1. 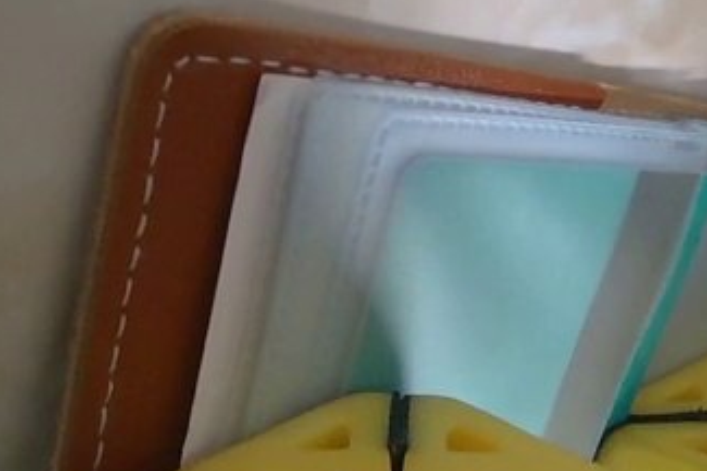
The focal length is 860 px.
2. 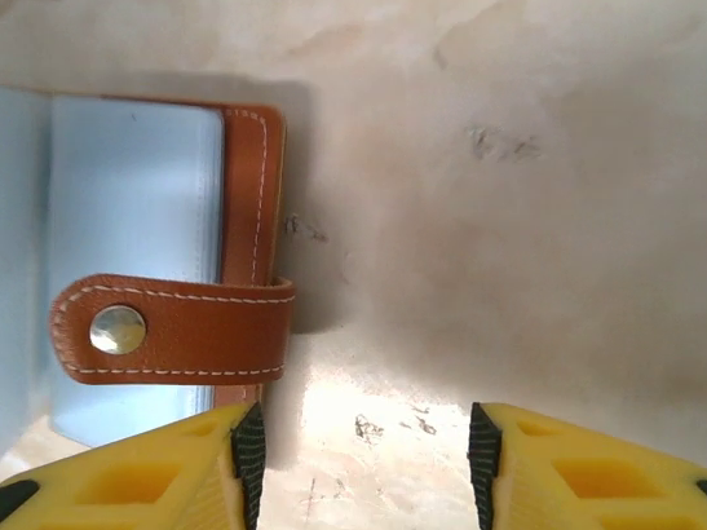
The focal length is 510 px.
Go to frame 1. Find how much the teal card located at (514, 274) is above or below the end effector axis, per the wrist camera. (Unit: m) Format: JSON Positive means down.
{"down_m": -0.013}
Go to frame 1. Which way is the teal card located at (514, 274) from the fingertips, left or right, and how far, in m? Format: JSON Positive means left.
{"left_m": -0.013}
